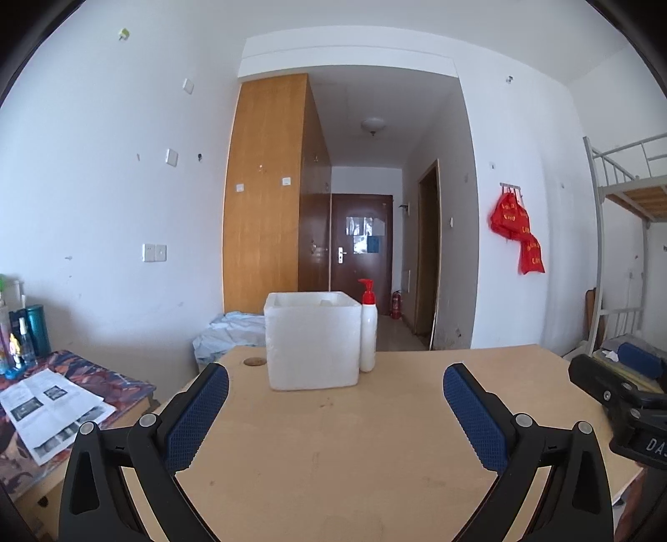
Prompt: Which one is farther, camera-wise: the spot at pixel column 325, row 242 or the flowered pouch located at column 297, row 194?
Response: Not in view.

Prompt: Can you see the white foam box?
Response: Yes.

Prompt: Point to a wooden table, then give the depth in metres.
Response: column 354, row 438, 0.31 m

